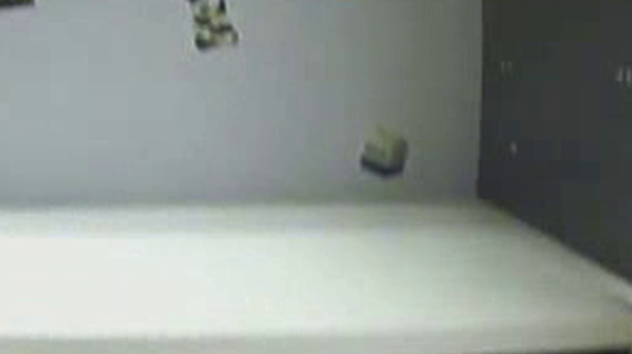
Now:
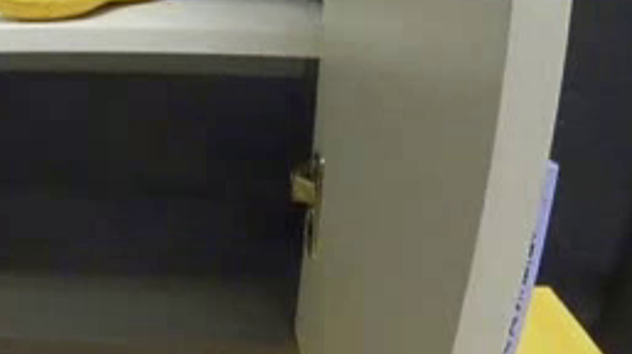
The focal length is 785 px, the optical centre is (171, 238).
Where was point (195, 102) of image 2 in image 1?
hidden
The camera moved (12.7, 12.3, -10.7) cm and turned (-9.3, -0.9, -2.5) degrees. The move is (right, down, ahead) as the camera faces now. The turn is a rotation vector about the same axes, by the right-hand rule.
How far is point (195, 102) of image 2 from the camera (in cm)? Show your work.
Match in image 1: hidden, so can't triangulate
Depth ≈ 73.5 cm
